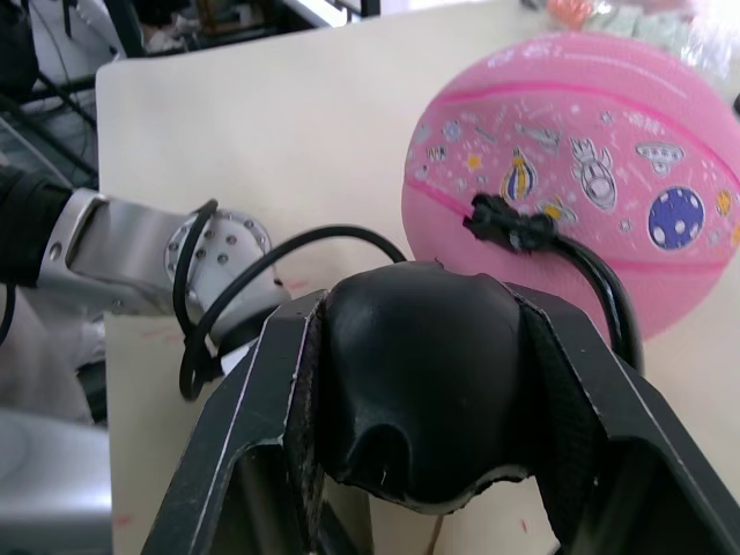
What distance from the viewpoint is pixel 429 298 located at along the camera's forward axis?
76 mm

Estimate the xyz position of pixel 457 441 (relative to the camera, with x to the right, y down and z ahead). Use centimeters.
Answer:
(1.2, 2.4, 6.3)

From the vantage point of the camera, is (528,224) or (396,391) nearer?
(396,391)

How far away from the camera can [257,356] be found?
0.07m

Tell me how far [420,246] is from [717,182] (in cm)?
14.0

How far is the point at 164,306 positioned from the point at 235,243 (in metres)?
0.05

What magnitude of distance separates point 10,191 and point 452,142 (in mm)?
222

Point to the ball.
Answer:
(590, 174)

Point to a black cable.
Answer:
[264, 263]

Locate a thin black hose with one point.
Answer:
(608, 289)

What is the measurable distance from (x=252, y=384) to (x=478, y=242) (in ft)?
0.57

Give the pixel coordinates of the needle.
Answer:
(504,223)

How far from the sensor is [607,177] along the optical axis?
190 millimetres

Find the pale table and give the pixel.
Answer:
[266, 128]

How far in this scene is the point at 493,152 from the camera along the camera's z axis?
21.1 centimetres

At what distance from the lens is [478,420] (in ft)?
0.21

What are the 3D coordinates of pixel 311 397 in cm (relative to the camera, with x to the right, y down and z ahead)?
(-1.0, 2.0, 7.1)

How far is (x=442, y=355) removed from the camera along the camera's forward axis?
0.226 feet

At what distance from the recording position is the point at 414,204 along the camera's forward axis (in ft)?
0.83

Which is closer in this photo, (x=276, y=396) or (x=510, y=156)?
(x=276, y=396)

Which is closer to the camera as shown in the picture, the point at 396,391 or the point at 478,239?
the point at 396,391

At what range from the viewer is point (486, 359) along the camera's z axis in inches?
2.75
